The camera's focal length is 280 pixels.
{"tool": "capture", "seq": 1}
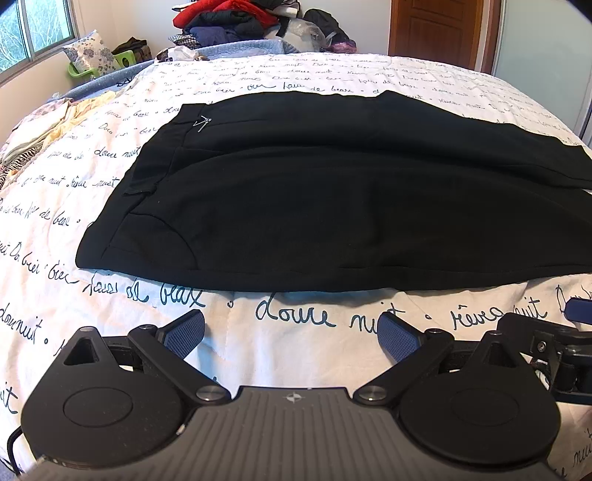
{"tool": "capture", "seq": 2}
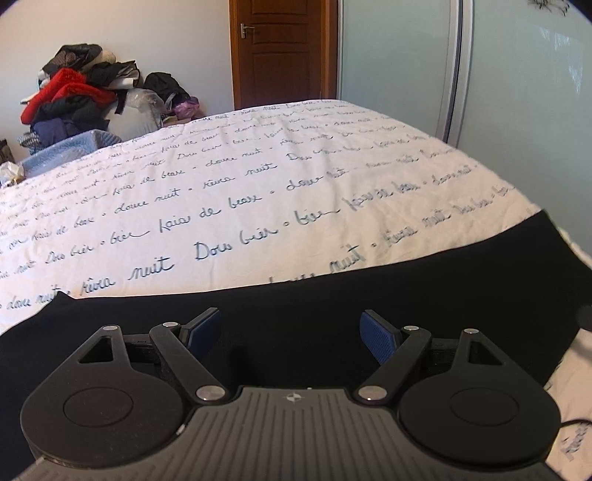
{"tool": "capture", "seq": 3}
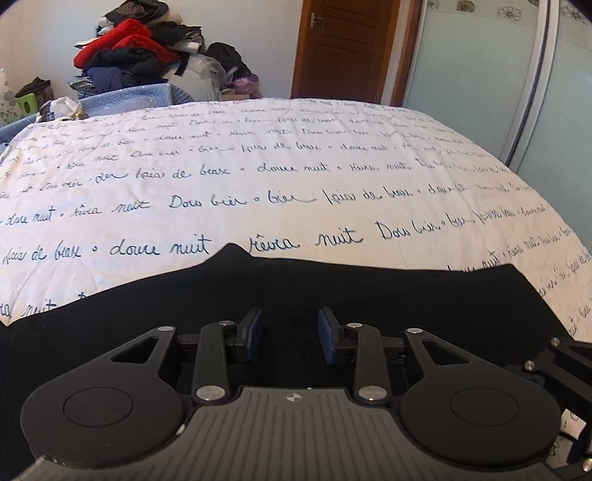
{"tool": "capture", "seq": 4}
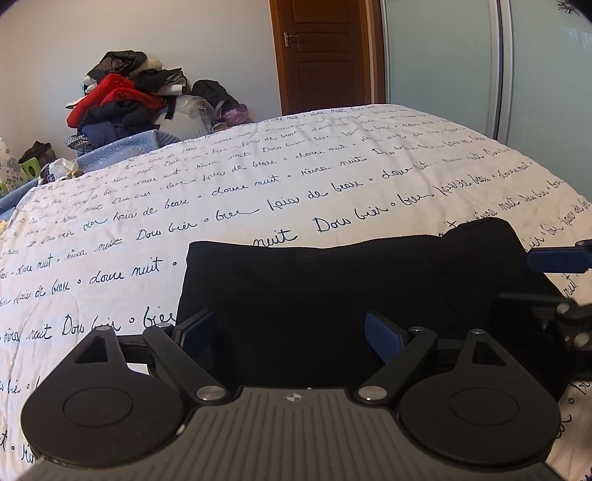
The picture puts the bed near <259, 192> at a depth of 349 mm.
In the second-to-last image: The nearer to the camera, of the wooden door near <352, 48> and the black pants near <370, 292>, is the black pants.
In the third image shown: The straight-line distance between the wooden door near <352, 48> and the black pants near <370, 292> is 2590 mm.
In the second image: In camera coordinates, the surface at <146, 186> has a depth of 358 mm.
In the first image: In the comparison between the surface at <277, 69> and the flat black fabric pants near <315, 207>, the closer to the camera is the flat black fabric pants near <315, 207>.
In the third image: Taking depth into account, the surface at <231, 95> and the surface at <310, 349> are 2101 mm apart.
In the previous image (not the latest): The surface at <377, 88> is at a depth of 2276 mm.
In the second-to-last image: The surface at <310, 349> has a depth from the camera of 145 mm.
